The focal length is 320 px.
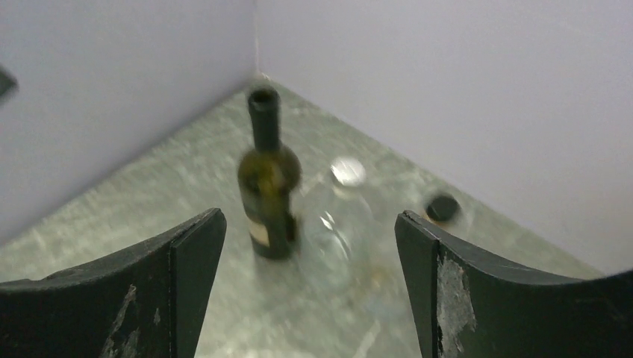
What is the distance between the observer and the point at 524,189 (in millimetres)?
532

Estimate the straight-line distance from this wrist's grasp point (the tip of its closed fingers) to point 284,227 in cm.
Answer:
27.1

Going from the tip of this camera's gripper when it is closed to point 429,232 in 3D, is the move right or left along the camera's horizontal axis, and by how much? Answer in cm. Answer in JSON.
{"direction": "right", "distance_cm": 4.2}

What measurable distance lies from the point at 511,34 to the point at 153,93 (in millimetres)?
577

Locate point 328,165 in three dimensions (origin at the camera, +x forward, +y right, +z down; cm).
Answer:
(62.0, 1.2, -2.3)

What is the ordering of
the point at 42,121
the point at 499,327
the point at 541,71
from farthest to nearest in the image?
the point at 42,121, the point at 541,71, the point at 499,327

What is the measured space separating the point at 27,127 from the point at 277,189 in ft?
1.249

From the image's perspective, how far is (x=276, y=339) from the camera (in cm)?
43.4

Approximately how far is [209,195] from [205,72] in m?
0.268

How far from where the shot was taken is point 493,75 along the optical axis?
46.0 cm

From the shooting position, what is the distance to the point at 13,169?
458mm

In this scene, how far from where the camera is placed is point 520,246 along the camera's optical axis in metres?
0.549

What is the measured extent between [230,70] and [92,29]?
0.290 meters

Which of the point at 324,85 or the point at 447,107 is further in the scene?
the point at 324,85

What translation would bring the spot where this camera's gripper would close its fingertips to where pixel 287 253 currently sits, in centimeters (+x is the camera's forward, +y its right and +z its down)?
(33.6, -4.7, 9.5)

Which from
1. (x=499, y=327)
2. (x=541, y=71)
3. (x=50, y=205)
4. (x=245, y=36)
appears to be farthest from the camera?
(x=245, y=36)

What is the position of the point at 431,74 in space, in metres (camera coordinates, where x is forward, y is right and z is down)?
(0.516, 0.175, -0.165)

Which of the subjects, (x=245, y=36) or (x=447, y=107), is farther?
(x=245, y=36)

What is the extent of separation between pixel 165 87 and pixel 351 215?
0.450 meters

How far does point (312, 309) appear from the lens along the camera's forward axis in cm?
46.2

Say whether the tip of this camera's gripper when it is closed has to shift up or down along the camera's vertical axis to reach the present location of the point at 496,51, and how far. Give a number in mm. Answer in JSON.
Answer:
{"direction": "up", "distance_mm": 191}

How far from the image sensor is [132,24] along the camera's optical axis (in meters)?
0.489

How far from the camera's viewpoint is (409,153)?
640mm

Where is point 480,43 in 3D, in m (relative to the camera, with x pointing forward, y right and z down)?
(0.445, 0.219, -0.185)

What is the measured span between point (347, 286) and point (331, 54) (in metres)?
0.419

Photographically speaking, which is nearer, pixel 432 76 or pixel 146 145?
pixel 432 76

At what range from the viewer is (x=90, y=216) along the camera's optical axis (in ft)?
1.699
